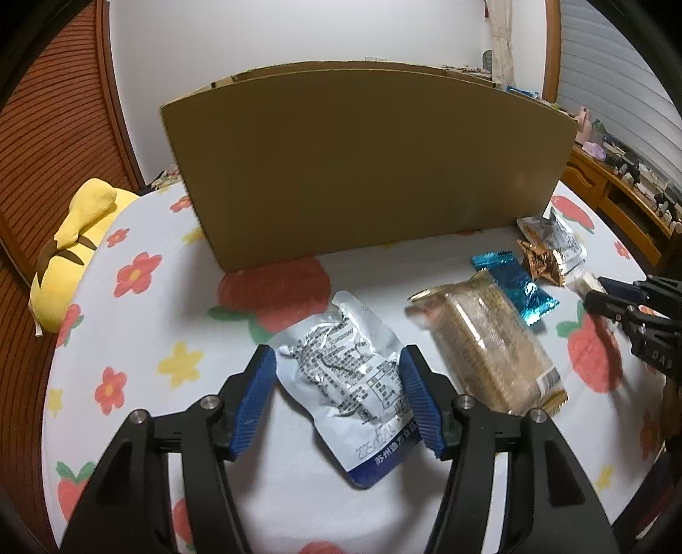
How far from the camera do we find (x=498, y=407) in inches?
3.63

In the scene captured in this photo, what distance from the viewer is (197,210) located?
132mm

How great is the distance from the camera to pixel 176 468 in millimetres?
87

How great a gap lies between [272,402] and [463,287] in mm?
116

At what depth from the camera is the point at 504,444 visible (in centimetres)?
6.0

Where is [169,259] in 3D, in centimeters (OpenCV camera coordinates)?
(-14.3, -2.0, 18.8)

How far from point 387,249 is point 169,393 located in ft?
0.56

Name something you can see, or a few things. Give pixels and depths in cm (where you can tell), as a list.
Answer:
- yellow plush toy [72, 255]
- crumpled silver pouch [345, 375]: 11.1 cm

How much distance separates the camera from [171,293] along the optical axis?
163 mm

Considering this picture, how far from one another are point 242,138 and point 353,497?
0.565 ft

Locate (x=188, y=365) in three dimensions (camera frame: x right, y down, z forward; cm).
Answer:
(-8.6, 4.7, 12.7)

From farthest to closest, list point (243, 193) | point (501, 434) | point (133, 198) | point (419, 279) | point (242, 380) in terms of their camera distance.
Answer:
point (133, 198)
point (419, 279)
point (243, 193)
point (242, 380)
point (501, 434)

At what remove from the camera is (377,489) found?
8.7 cm

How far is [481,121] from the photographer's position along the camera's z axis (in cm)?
11.9

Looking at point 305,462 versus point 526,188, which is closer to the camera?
point 305,462

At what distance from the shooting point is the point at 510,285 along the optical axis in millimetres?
144

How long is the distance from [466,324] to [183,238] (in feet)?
0.75

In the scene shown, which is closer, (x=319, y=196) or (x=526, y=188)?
(x=319, y=196)
